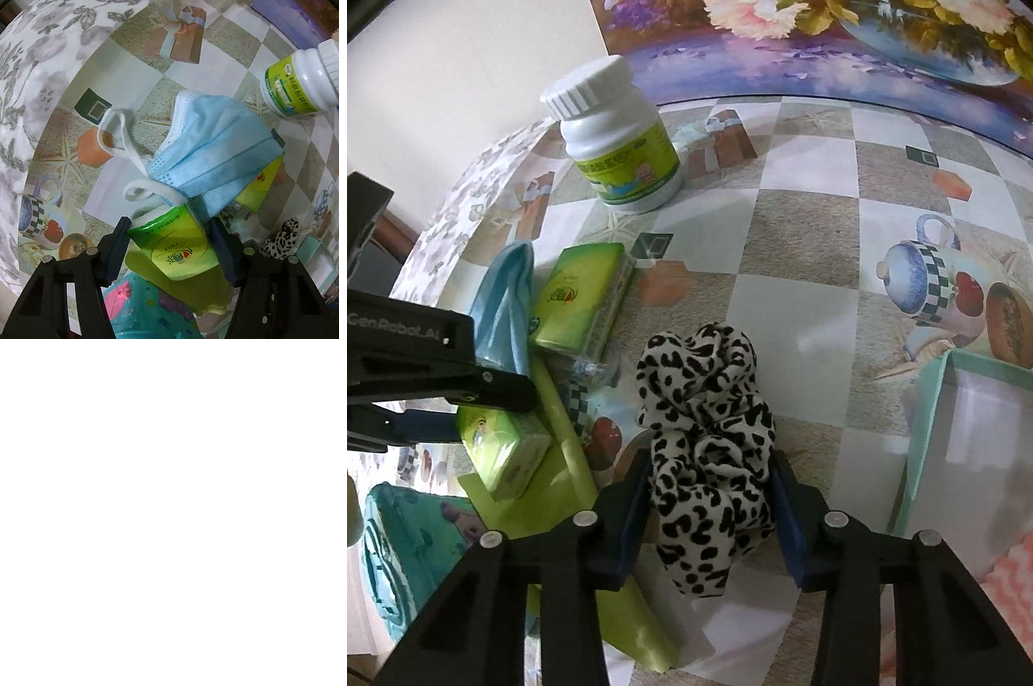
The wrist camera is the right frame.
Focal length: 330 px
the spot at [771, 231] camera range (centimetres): 16.9
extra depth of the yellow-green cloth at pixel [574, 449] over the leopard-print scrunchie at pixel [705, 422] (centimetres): 3.2
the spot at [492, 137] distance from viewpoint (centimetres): 45.0
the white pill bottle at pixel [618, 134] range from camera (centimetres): 14.7
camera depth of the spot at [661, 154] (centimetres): 17.2
